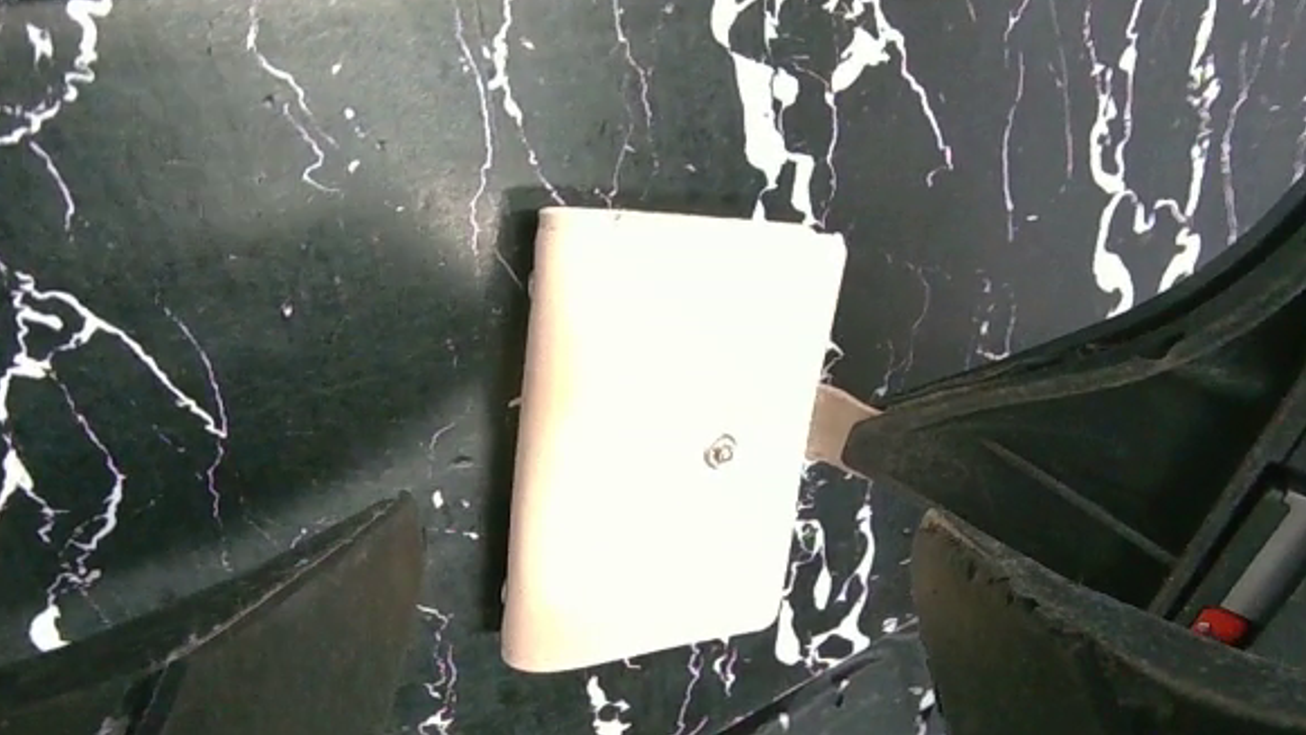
1. please estimate depth for the beige card holder
[a] 5.0cm [b] 19.5cm [c] 12.4cm [d] 7.8cm
[b]
2. How long is the beige card holder in actual size?
[a] 21.0cm [b] 10.5cm
[b]
